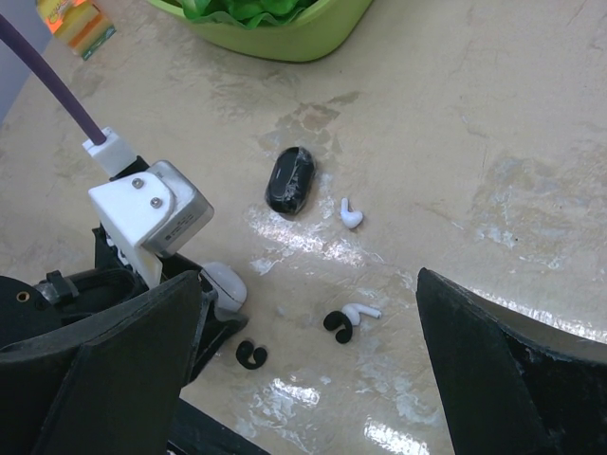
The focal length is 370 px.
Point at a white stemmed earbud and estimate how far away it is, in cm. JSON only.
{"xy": [353, 218], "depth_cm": 32.5}
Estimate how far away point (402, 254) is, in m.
0.313
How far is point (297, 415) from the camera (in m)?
0.302
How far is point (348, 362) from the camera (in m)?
0.301
